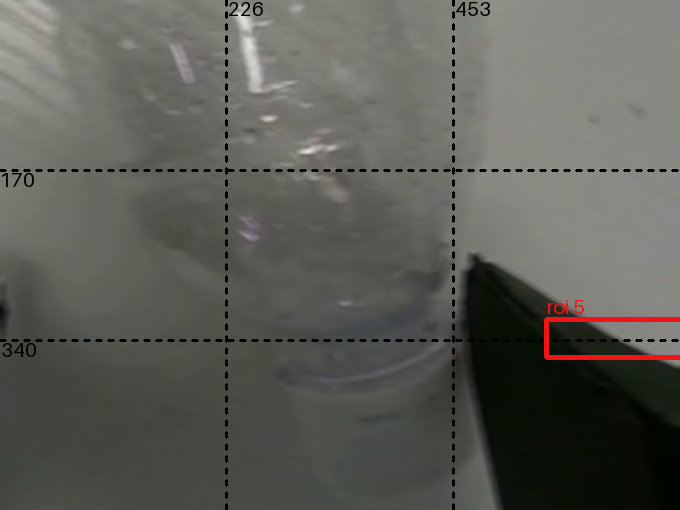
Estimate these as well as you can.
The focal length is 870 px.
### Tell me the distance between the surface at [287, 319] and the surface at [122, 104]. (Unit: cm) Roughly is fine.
Roughly 5 cm

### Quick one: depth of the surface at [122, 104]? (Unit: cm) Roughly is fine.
Roughly 15 cm

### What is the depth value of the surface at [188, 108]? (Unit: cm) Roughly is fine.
Roughly 14 cm

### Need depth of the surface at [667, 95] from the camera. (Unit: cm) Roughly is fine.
Roughly 19 cm

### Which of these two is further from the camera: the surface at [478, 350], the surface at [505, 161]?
The surface at [505, 161]

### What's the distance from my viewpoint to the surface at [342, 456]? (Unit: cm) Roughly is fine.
Roughly 15 cm

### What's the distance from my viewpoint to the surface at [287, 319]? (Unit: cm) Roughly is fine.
Roughly 15 cm

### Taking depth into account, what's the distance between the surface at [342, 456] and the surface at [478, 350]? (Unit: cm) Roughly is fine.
Roughly 3 cm

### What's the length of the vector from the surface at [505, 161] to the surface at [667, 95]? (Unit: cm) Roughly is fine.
Roughly 4 cm

